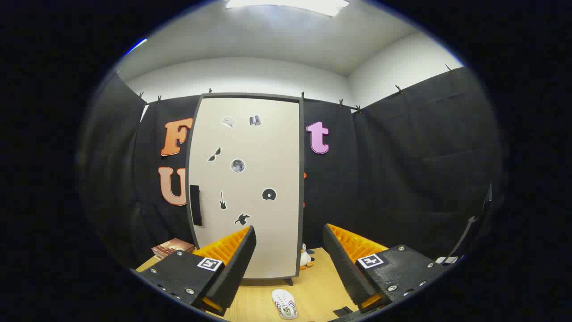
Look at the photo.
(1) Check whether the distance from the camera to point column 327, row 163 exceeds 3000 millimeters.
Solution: no
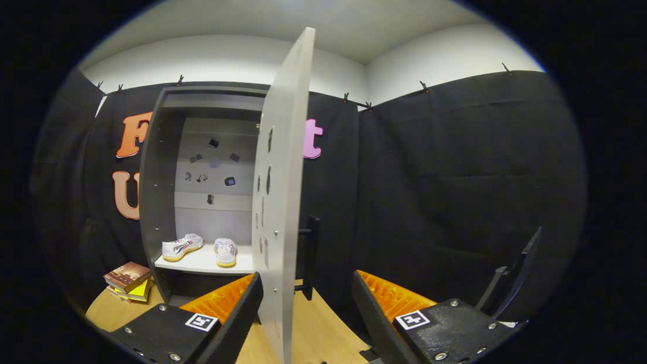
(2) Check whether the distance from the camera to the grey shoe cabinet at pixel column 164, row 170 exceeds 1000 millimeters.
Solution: no
